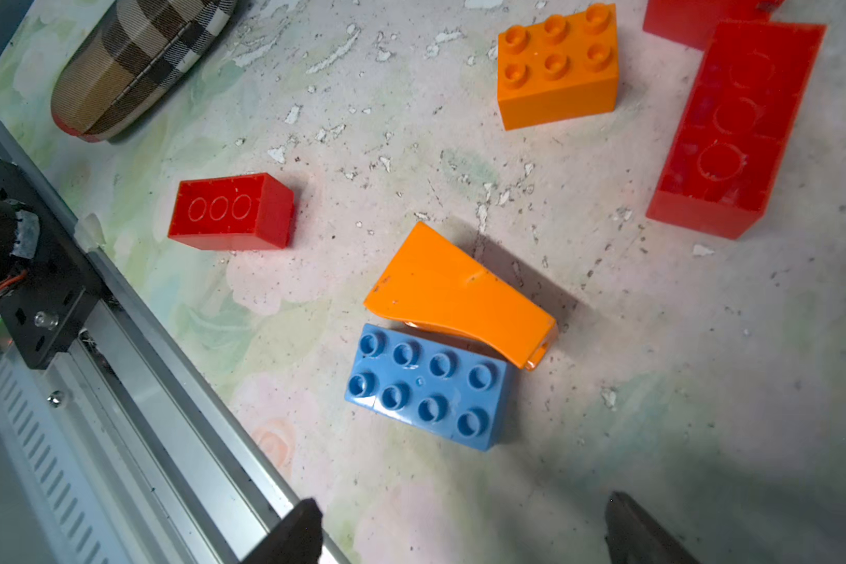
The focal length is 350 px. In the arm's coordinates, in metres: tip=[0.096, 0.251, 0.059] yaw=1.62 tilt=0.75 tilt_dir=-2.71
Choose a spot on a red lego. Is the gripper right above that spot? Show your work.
Red lego: pixel (738, 116)
Spot straight below the gripper: (498, 472)
Offset right in the picture ≈ 0.090 m
Offset up in the picture ≈ 0.115 m
Picture right, in the arm's axes = (cos(yaw), sin(yaw)) = (cos(1.62), sin(1.62)) = (-0.049, 0.999)
Picture up, in the arm's axes = (-sin(yaw), cos(yaw)) = (-0.999, -0.049)
Move = offset right × picture right + offset up × picture up = 0.090 × (-0.049, 0.999) + 0.115 × (-0.999, -0.049) = (-0.119, 0.084) m
Goal = tip + move = (0.096, 0.251) + (-0.119, 0.084) = (-0.023, 0.335) m
Distance to move = √((-0.119)² + 0.084²) = 0.146 m
Lined up (within 0.02 m)? 0.146 ≥ 0.02, so no
